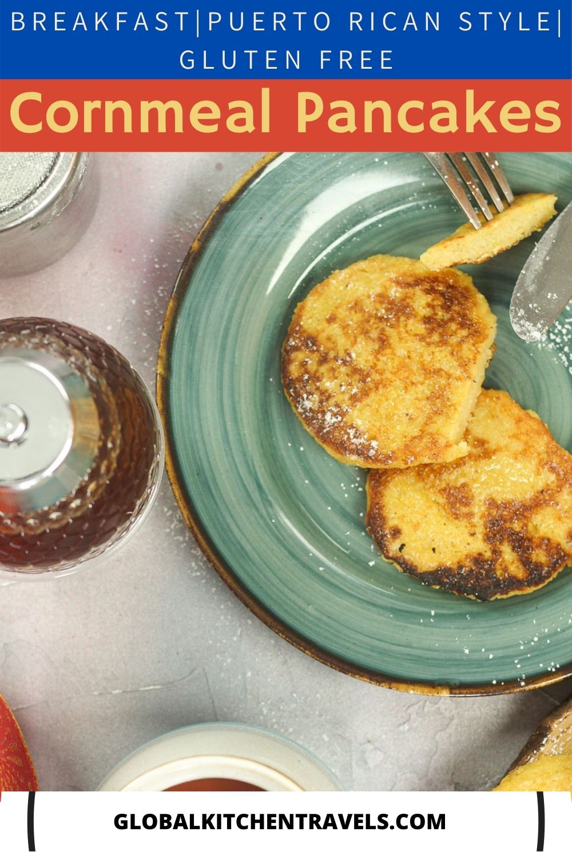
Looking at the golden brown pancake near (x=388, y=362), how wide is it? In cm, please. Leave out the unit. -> 9.2
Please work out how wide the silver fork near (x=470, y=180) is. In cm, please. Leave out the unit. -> 2.6
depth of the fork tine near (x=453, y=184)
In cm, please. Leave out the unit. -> 50.0
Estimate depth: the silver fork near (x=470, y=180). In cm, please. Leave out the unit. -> 50.1
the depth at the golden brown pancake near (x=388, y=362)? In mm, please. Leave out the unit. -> 501
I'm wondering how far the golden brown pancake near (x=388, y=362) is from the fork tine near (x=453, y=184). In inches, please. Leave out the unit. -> 3.1
